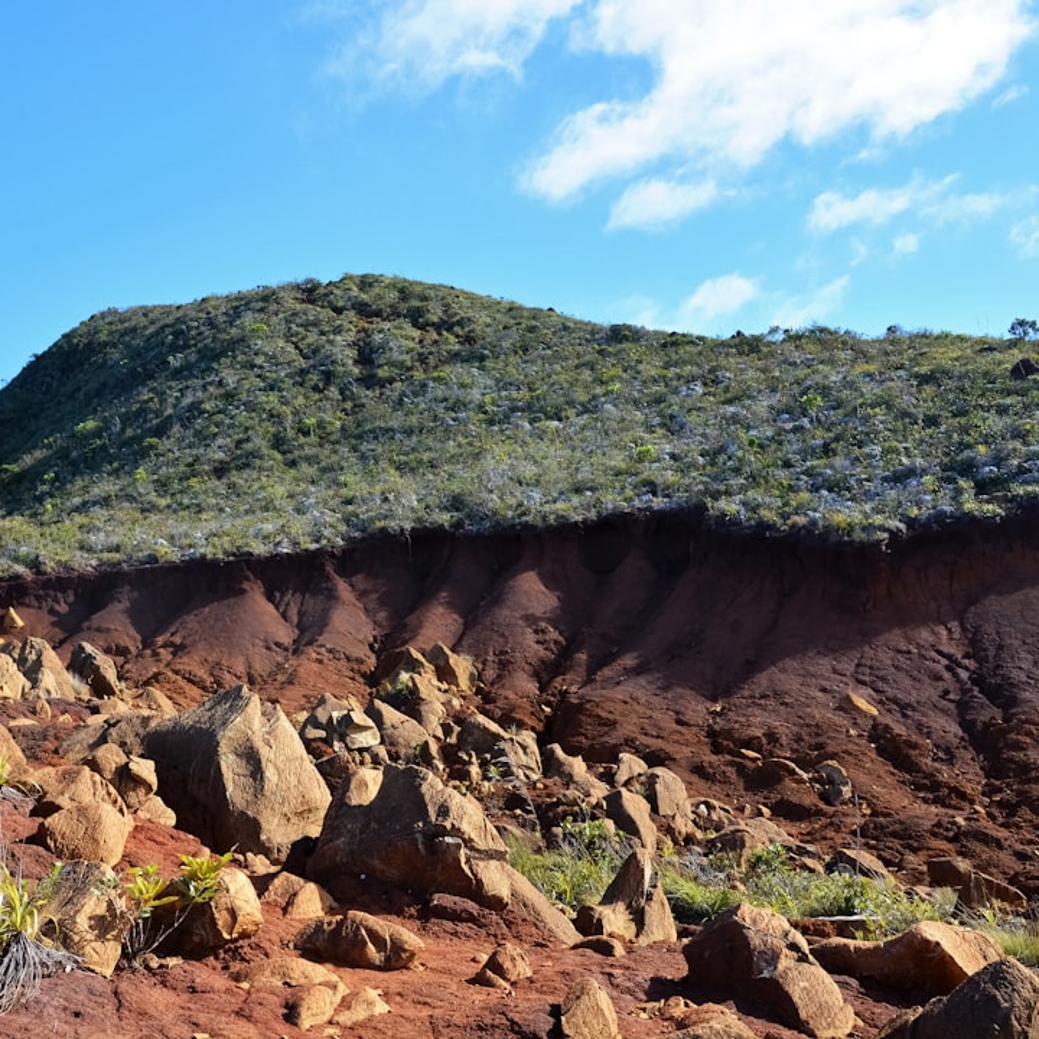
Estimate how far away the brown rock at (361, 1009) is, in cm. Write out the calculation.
Endpoints: (331, 1021), (386, 1001)
Physical size ≈ 22.5 cm
Size in the image = sqrt((386 - 331)^2 + (1021 - 1001)^2) = 59 px
Focal length ≈ 1130 px
Depth = focal length * physical size / size in the image = 1130 * 22.5 / 59 = 430.9 cm
